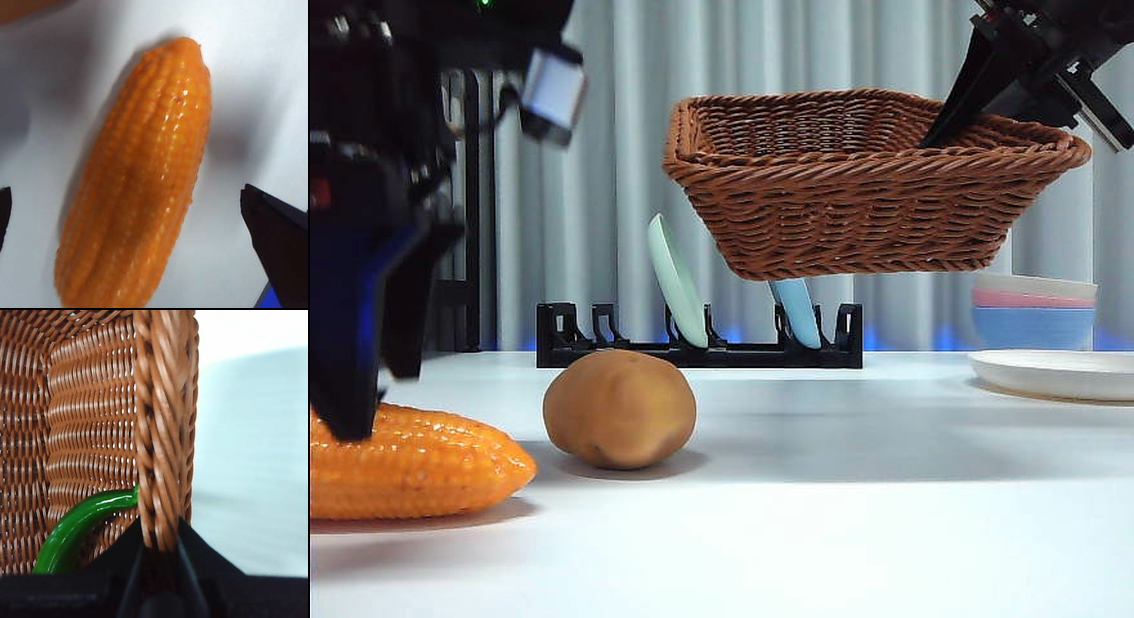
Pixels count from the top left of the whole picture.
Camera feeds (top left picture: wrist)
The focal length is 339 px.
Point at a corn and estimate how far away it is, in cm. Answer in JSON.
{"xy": [138, 180], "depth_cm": 14.3}
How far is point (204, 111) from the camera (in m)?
0.15
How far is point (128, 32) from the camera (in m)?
0.17
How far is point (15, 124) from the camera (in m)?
0.19
